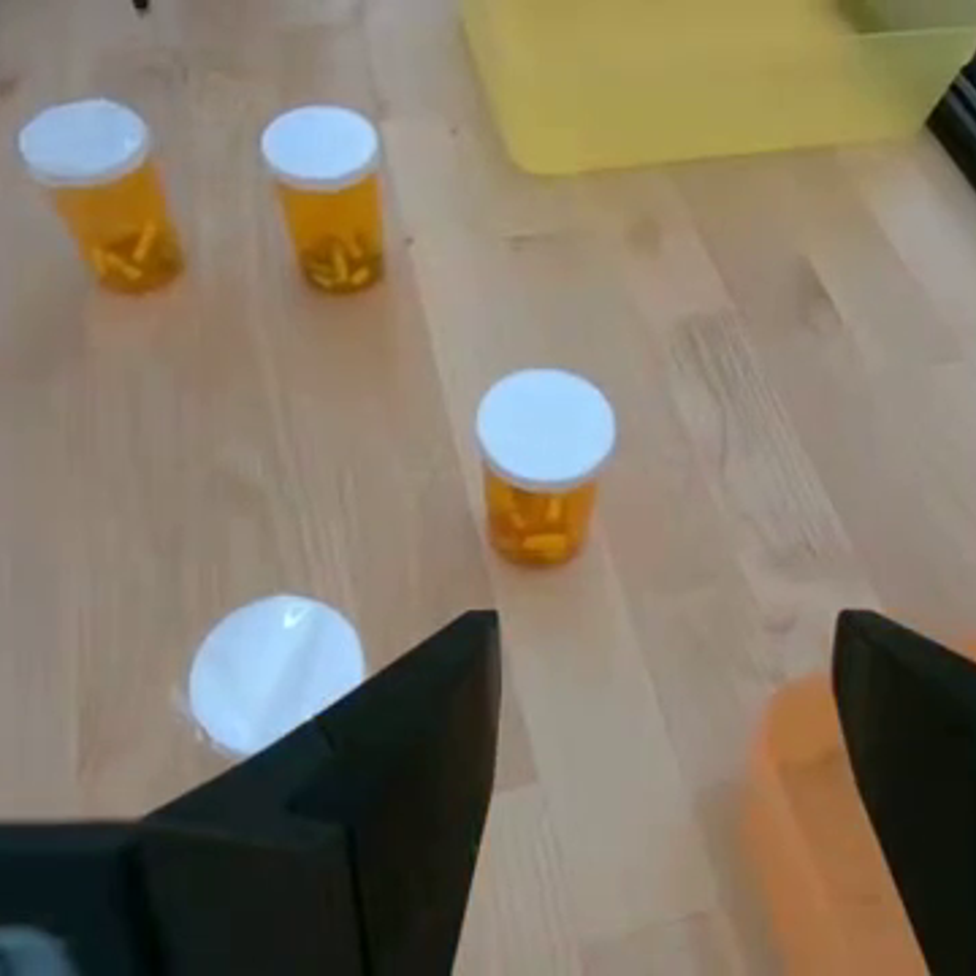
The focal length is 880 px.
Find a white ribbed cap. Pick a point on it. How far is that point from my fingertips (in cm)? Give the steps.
Where the fingertips would meet: at (665, 642), depth ≈ 10.9 cm
White ribbed cap: at (85, 136), depth ≈ 33.4 cm
Forward = object depth - fingertip depth = 33.4 - 10.9 = 22.5 cm
Right of the fingertips ≈ -20.0 cm
Down from the fingertips ≈ -15.5 cm
Distance = sqrt(forward^2 + right^2 + down^2) = sqrt(22.5^2 + (-20.0)^2 + (-15.5)^2) = 33.9 cm
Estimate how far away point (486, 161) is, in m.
0.45
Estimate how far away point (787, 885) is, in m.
0.24
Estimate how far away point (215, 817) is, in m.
0.06
